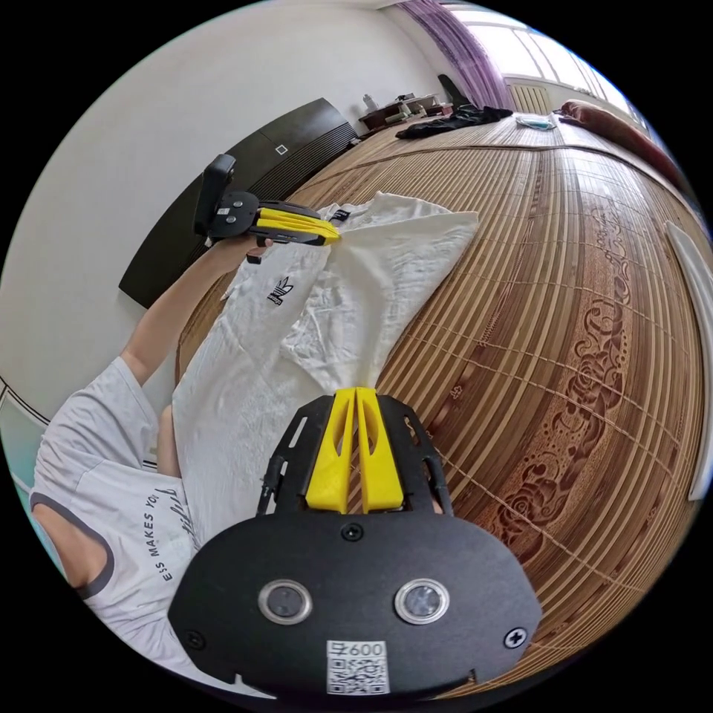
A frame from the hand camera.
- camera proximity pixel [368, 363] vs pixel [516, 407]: Pixel [516, 407].
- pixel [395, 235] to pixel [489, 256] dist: 0.16 metres.
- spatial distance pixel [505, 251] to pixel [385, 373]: 0.22 metres.
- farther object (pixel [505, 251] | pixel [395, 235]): Pixel [395, 235].
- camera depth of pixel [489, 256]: 0.21 metres.
